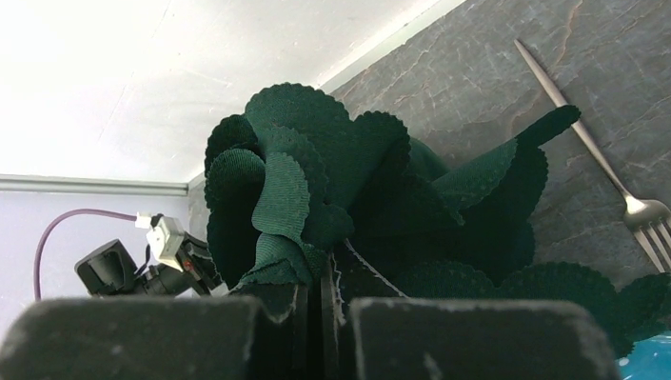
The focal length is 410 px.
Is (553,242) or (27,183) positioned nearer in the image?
(553,242)

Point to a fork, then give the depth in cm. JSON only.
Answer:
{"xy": [606, 167], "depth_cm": 30.6}

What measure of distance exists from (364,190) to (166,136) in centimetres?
70.3

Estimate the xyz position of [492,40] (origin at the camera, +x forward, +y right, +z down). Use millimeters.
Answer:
(387, 148, -141)

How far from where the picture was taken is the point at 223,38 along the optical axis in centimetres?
48.2

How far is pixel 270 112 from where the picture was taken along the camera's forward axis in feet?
0.407

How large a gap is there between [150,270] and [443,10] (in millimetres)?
524

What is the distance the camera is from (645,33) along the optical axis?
29.6cm

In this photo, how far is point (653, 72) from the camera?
0.955ft

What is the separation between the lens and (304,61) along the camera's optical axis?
55.2 cm

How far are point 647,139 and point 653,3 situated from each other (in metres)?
0.097

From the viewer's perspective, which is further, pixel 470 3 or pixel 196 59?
pixel 196 59

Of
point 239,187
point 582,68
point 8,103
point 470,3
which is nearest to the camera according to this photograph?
point 239,187

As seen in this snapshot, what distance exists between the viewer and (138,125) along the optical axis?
68.8 cm

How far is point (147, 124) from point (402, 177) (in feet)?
2.160

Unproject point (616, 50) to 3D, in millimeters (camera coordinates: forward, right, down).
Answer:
(309, 209, -104)

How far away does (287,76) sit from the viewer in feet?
1.921

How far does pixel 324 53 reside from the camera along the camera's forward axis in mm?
539
